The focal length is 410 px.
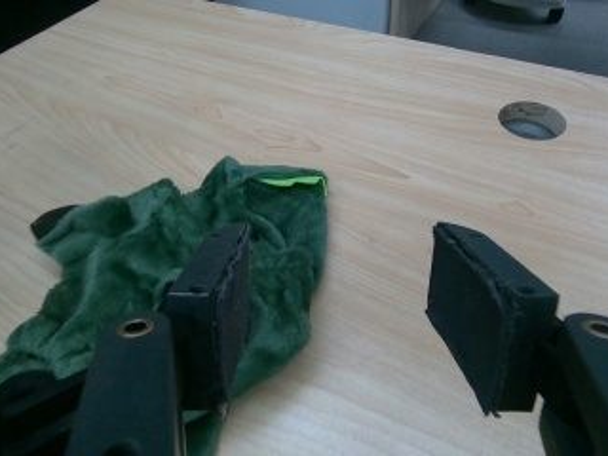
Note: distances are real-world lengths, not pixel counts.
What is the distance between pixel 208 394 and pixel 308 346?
0.498 feet

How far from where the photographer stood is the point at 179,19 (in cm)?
48.9

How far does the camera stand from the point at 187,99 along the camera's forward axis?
380 millimetres

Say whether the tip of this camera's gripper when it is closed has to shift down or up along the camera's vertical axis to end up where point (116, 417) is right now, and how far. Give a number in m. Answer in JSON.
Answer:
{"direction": "down", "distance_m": 0.017}

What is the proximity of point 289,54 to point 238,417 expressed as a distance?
13.55 inches

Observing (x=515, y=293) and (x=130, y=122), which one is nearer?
(x=515, y=293)

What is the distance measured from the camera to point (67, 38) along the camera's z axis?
48.3 cm

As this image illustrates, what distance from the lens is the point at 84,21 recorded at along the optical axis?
51.0 cm

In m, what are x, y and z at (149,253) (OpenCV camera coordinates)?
(-0.092, 0.015, 0.246)

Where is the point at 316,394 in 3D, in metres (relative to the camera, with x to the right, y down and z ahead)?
(0.006, 0.083, 0.206)

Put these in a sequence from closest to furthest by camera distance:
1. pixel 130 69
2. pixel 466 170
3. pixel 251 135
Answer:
pixel 466 170, pixel 251 135, pixel 130 69

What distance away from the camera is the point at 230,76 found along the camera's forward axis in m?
0.399

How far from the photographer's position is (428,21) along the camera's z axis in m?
1.605

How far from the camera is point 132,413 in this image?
0.051m

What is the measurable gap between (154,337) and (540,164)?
11.89 inches

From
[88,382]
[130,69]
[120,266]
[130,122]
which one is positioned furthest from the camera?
[130,69]

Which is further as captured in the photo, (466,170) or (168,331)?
(466,170)

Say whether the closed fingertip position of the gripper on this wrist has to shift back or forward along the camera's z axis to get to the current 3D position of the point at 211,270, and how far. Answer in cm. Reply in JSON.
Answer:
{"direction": "back", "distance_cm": 3.3}

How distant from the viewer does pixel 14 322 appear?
0.812 ft

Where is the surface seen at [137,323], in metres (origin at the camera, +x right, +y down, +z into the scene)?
(-0.028, 0.016, 0.069)

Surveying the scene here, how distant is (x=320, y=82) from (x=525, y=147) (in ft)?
0.599

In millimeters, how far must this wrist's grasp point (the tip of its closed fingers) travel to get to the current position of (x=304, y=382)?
121

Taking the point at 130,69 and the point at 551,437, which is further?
the point at 130,69

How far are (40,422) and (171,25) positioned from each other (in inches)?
20.12

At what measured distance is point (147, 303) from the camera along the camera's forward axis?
229 millimetres

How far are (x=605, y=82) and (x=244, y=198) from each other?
1.049ft

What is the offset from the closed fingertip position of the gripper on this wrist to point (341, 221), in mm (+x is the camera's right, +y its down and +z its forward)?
(15, -11, 162)
